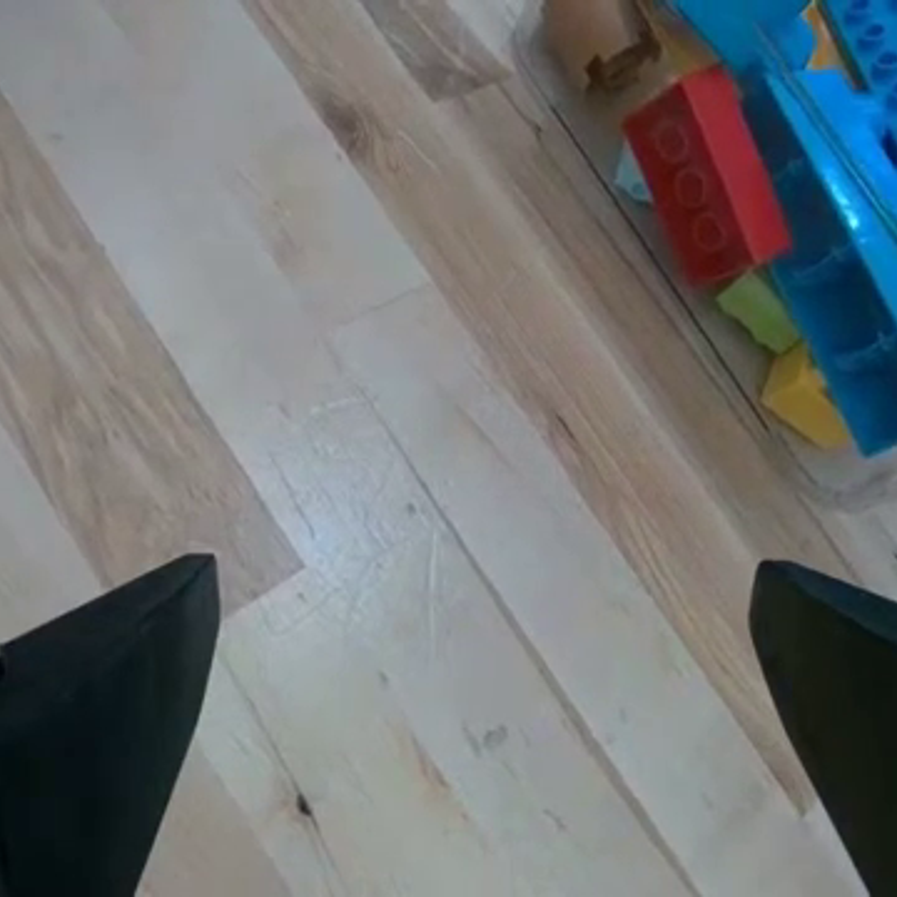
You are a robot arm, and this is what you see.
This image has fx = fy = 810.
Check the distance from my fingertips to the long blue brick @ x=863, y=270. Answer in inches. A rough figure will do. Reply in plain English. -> Approximately 8 inches.
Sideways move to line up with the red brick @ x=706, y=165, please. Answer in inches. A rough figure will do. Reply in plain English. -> Roughly 3 inches right for the red brick @ x=706, y=165.
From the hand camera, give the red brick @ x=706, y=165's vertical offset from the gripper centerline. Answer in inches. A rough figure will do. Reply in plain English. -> It's 2 inches up.
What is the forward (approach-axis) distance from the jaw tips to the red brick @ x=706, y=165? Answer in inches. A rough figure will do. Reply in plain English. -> 7 inches along the approach axis.
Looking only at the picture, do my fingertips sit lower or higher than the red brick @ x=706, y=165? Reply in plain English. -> In the picture, the fingertips appear lower than the red brick @ x=706, y=165.
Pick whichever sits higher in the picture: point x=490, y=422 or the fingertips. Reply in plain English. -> In the picture, point x=490, y=422 appears higher than the fingertips.
